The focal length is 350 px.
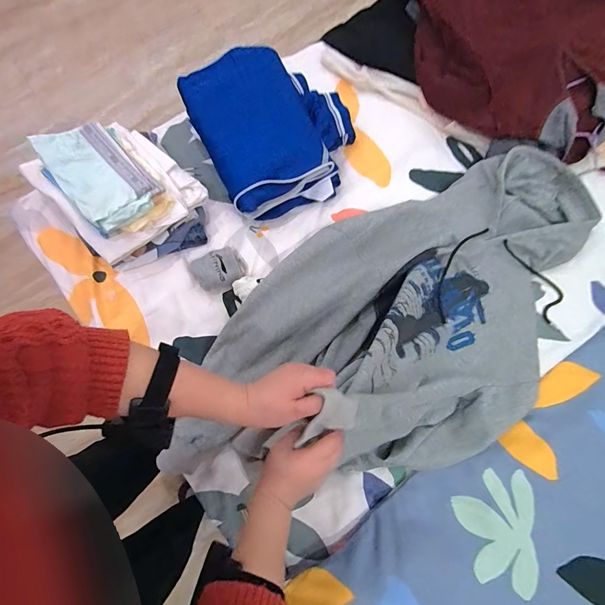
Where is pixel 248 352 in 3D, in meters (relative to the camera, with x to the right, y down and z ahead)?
(-0.102, 0.092, 0.657)

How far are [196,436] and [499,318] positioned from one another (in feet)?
1.999

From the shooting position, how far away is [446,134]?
0.815m

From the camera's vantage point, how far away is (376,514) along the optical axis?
61.1 cm

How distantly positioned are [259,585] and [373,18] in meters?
1.110

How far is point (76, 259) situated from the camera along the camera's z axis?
2.180ft

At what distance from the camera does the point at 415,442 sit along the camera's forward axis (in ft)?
2.008

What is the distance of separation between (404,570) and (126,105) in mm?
1876

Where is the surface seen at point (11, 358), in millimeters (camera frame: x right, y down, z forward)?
(-212, 41, 256)

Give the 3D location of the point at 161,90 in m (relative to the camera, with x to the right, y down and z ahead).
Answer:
(-0.624, -0.937, 1.559)

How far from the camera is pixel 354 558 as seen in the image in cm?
56.6

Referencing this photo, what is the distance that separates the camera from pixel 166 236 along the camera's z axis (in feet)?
2.262

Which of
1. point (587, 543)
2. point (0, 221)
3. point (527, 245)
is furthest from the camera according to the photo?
point (0, 221)

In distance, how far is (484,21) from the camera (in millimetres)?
777

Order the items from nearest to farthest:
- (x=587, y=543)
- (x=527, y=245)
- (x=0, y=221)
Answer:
(x=587, y=543)
(x=527, y=245)
(x=0, y=221)

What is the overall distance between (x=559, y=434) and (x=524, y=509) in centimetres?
15.1

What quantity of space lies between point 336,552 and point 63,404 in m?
0.510

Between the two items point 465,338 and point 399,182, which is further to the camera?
point 399,182

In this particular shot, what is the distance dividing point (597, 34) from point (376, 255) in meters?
0.688

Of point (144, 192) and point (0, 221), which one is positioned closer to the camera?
point (144, 192)

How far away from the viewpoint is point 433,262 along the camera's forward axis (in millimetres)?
700

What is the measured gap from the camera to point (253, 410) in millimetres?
365

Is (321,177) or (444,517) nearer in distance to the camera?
(444,517)
